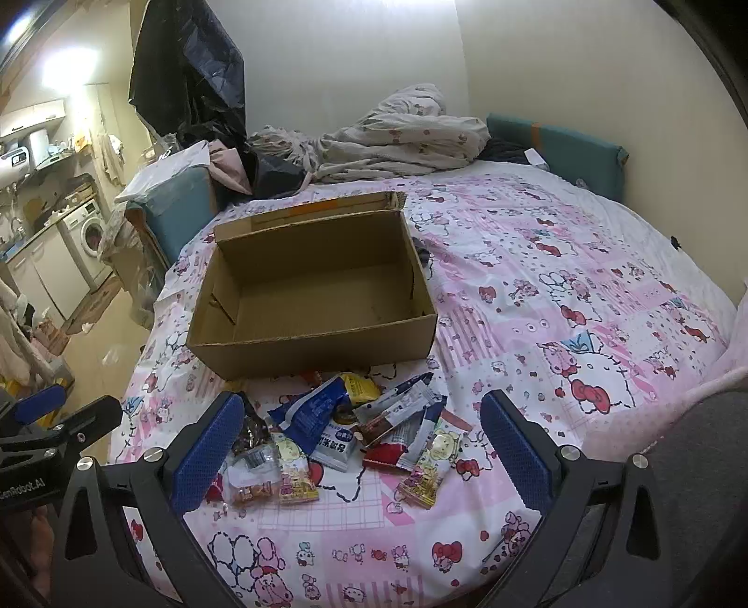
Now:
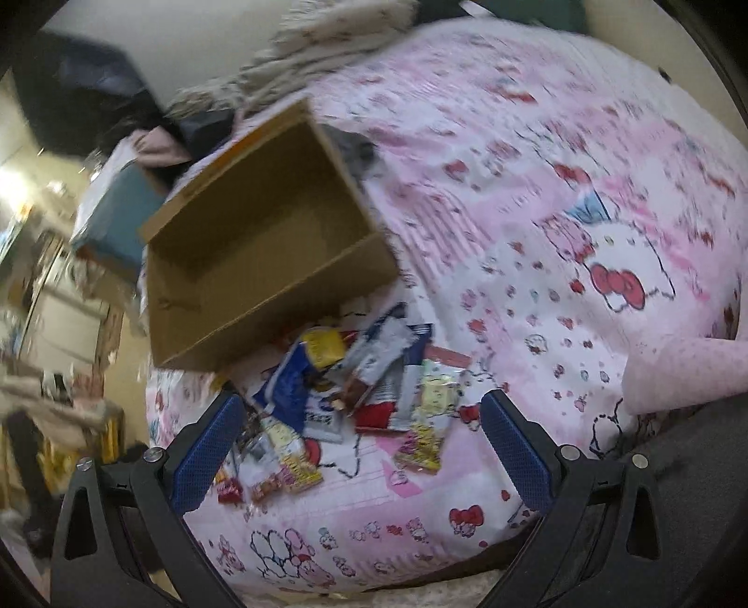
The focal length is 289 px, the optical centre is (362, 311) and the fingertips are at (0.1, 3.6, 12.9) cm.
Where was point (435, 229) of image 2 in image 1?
[462, 332]
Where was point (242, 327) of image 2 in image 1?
[279, 350]
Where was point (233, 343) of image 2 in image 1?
[262, 362]
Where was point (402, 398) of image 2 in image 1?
[415, 443]
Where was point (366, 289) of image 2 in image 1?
[397, 360]
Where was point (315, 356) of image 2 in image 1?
[351, 391]
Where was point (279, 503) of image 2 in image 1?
[263, 511]
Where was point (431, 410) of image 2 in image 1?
[438, 454]
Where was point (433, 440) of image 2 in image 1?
[434, 478]
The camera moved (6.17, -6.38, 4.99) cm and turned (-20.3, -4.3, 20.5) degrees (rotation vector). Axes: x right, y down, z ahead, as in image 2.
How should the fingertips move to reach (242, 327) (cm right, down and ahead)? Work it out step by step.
Match in image 1: (279, 350)
Lens distortion: too large to triangulate
Depth ≈ 25.0 cm
Right of the camera ≈ -11.0 cm
Down from the camera ≈ 1.5 cm
From the fingertips = (right, down, depth) - fingertips = (-11.0, 1.5, 25.0) - (0.1, 3.6, 12.9) = (-11.1, -2.1, 12.1) cm
Between the fingers? no
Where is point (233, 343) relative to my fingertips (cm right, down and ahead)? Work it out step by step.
Match in image 1: (262, 362)
Lens distortion: too large to triangulate
Depth ≈ 27.7 cm
Right of the camera ≈ -13.3 cm
Down from the camera ≈ 3.3 cm
From the fingertips = (right, down, depth) - fingertips = (-13.3, 3.3, 27.7) - (0.1, 3.6, 12.9) = (-13.4, -0.3, 14.8) cm
Between the fingers? no
